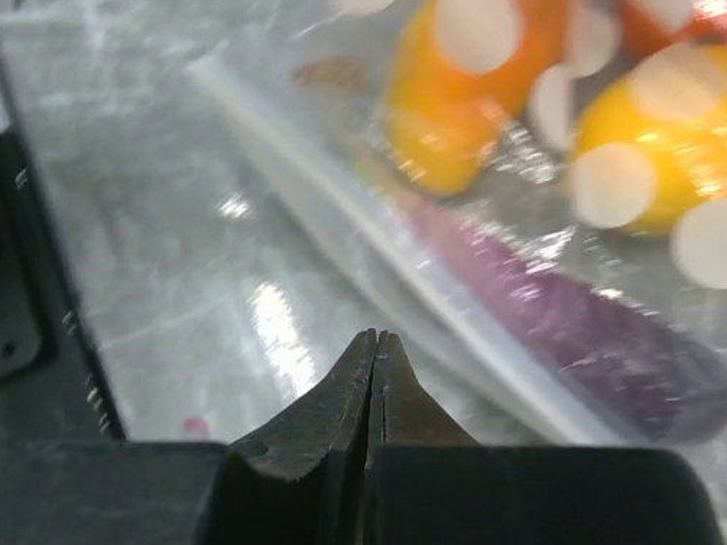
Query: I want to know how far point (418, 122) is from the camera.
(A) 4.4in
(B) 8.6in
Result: B
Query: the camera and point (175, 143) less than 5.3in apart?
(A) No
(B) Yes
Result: A
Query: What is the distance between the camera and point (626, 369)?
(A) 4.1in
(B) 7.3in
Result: B
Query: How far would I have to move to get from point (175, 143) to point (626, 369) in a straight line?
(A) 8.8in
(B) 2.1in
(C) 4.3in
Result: A
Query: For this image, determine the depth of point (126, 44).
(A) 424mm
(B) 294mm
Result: B
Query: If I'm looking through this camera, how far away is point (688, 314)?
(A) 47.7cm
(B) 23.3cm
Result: B
